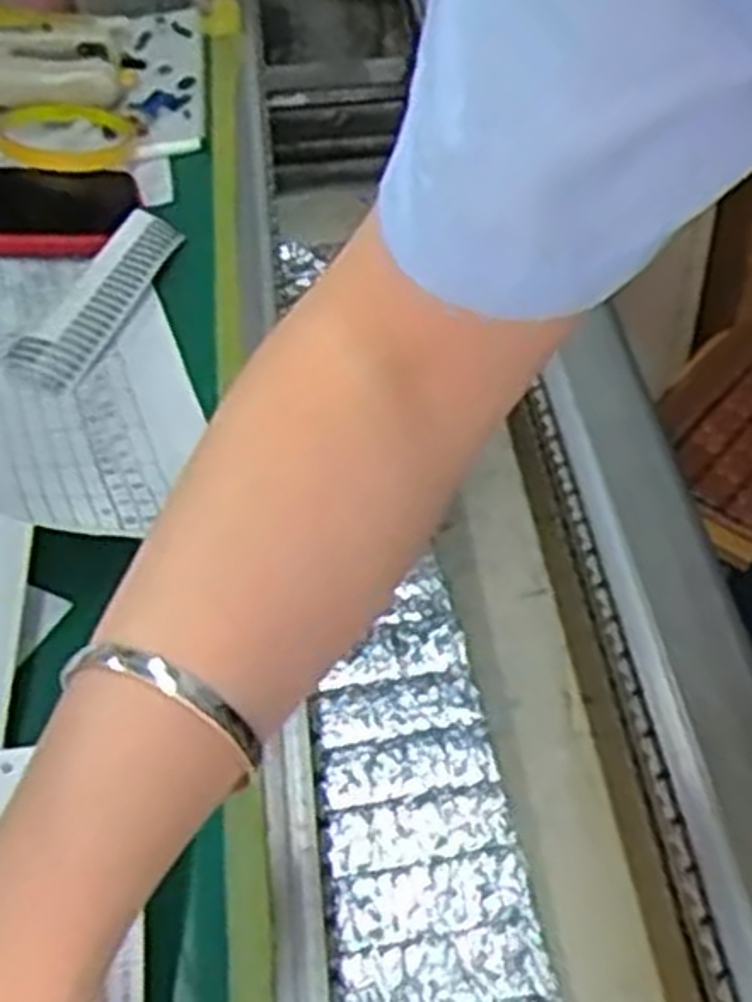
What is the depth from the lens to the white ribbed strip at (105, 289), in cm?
62.2
